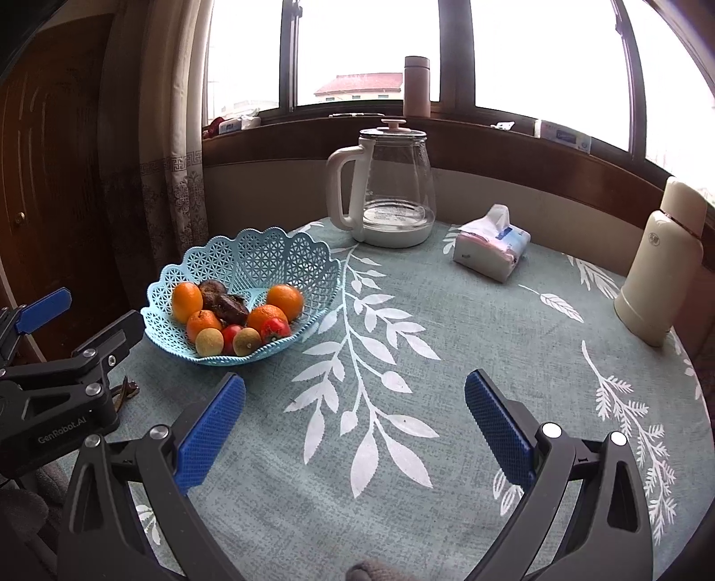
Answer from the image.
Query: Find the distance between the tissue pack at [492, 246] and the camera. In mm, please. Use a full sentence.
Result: From where the picture was taken, the tissue pack at [492, 246] is about 348 mm away.
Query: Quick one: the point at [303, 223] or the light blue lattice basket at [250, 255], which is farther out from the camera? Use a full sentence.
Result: For the light blue lattice basket at [250, 255] versus the point at [303, 223], the deeper object is the point at [303, 223].
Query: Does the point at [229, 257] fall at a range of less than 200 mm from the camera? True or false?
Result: False.
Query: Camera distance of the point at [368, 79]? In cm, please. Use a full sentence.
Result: In camera coordinates, the point at [368, 79] has a depth of 63.1 cm.
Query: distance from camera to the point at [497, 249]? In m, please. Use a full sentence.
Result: Along the camera's viewing axis, the point at [497, 249] is 0.342 m out.
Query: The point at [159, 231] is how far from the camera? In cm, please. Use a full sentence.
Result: In camera coordinates, the point at [159, 231] has a depth of 87.5 cm.
